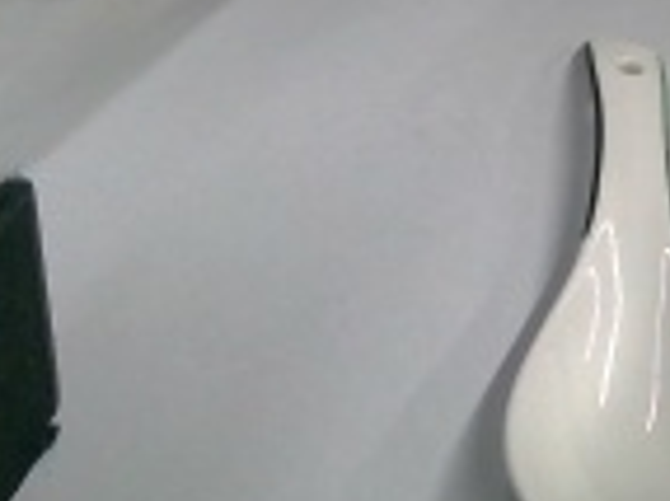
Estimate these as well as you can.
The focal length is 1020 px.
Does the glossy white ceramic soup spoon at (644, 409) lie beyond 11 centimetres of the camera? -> Yes
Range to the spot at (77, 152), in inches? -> Around 8.3 inches
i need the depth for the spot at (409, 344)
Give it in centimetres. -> Around 18.5 centimetres
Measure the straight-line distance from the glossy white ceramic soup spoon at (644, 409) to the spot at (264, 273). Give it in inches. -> Around 2.9 inches
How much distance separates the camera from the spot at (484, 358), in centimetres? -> Around 18.4 centimetres
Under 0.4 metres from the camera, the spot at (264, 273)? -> Yes
